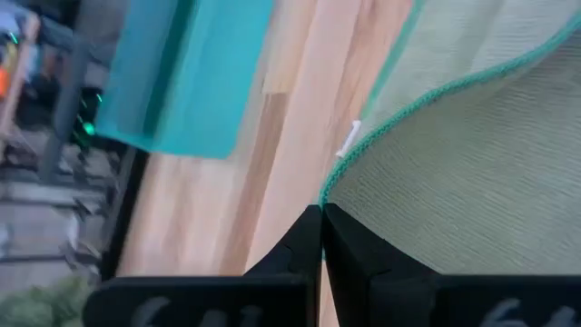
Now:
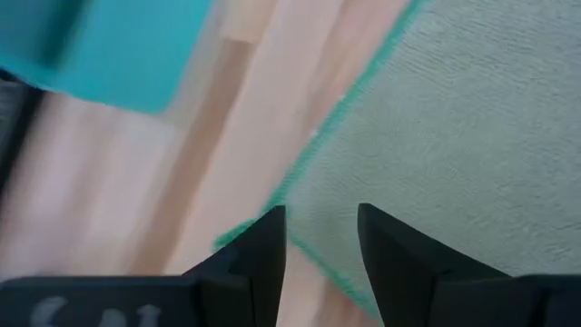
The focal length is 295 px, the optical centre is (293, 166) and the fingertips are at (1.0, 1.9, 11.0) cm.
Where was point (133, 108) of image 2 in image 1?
[207, 156]
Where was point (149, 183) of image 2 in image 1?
[223, 214]
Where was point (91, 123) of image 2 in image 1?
[179, 173]
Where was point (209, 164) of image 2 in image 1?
[264, 193]
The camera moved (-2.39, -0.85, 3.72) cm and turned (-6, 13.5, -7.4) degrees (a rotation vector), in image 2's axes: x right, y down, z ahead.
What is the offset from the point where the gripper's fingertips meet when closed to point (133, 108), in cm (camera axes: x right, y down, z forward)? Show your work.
Match in image 1: (207, 156)
Lens distortion: small
Without the rotation = (207, 156) rotated by (6, -13.5, 7.4) degrees = (127, 105)
Shift in x = 127 - 133 = -6 px, too small to triangulate
Depth ≈ 18.8 cm
Right of the camera = (x - centre x) · depth / focal length = (133 - 293) · 18.8 / 295 = -10.2 cm
Down from the camera = (y - centre y) · depth / focal length = (108 - 166) · 18.8 / 295 = -3.7 cm
From the fingertips = (right, down, depth) - fingertips = (-10.2, -3.7, 18.8) - (1.0, 1.9, 11.0) = (-11.2, -5.6, 7.8) cm
Would closing now pinch that exact spot? no
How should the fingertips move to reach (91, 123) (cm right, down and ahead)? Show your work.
Match in image 1: (179, 173)
Lens distortion: small
Without the rotation = (179, 173) rotated by (6, -13.5, 7.4) degrees = (91, 119)
Shift in y = 119 - 123 = -4 px, too small to triangulate
Depth ≈ 24.6 cm
Right of the camera ≈ -17.1 cm
Down from the camera ≈ -3.6 cm
From the fingertips = (right, down, depth) - fingertips = (-17.1, -3.6, 24.6) - (1.0, 1.9, 11.0) = (-18.1, -5.5, 13.6) cm
Would closing now pinch that exact spot? no
